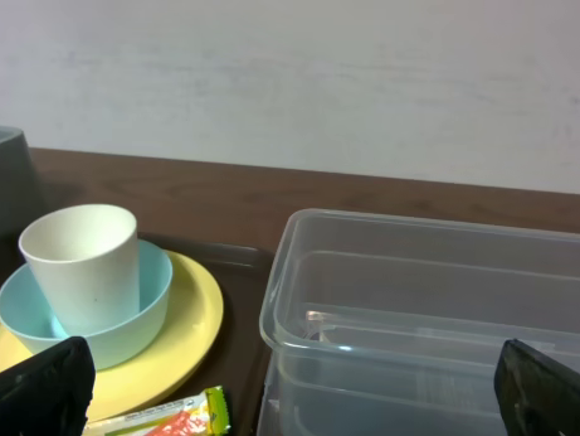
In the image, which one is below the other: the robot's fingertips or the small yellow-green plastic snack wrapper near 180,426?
the small yellow-green plastic snack wrapper near 180,426
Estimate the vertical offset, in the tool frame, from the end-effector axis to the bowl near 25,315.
10.6 cm down
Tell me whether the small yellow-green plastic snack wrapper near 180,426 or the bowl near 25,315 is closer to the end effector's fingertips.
the small yellow-green plastic snack wrapper
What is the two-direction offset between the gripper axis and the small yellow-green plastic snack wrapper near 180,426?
6.5 cm to the left and 13.7 cm down
